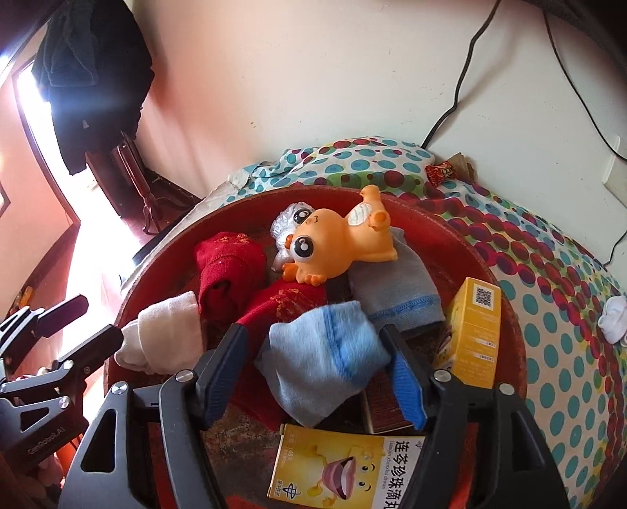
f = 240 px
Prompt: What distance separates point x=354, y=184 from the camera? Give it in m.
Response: Roughly 0.273 meters.

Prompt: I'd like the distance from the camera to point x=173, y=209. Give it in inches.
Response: Roughly 48.5 inches.

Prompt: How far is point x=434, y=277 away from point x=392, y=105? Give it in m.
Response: Roughly 0.283 meters.

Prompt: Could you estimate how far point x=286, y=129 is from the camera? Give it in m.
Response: Roughly 0.485 meters.

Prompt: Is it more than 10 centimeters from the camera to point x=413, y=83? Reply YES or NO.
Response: YES.

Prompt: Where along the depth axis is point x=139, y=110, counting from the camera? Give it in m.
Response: Roughly 0.617 meters.

